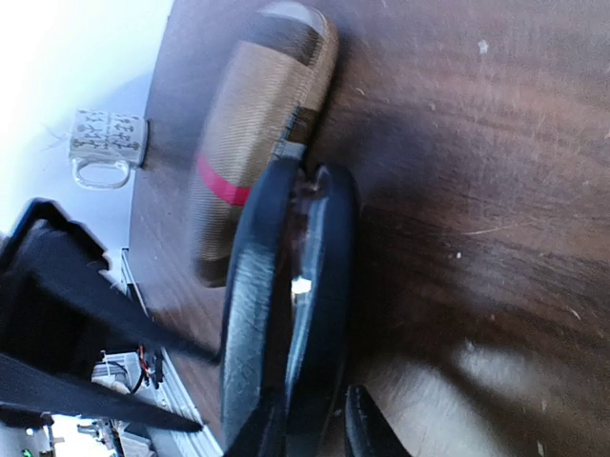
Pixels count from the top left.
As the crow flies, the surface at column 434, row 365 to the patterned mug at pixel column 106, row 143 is 46.8cm.
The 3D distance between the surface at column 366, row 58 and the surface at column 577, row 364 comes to 13.8cm.
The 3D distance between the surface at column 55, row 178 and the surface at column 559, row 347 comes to 66.3cm.
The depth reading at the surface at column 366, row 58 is 12.6cm.
